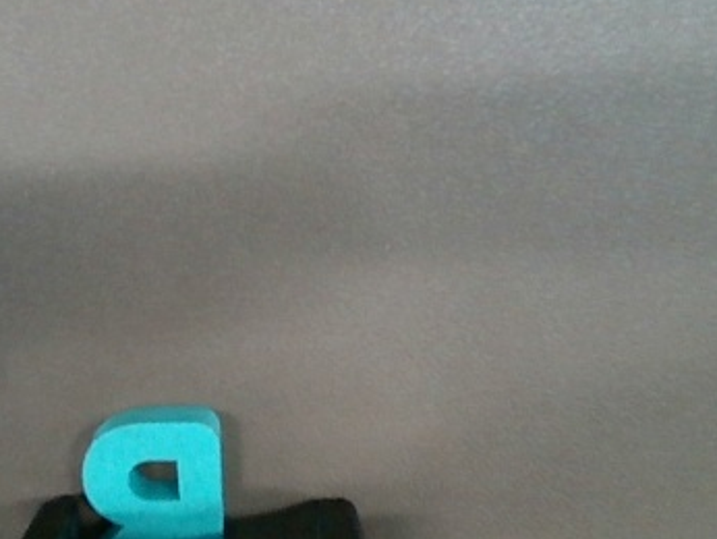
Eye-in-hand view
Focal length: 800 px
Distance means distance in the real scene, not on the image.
The distance from the point at (570, 525) to the point at (106, 104) is 11.7 cm.
The z-distance from the camera to the point at (691, 11) is 14.1 cm.
The point at (599, 206) has a depth from the camera of 14.7 cm.
In the comparison between the point at (570, 525) and the point at (106, 104), the closer to the camera is the point at (106, 104).
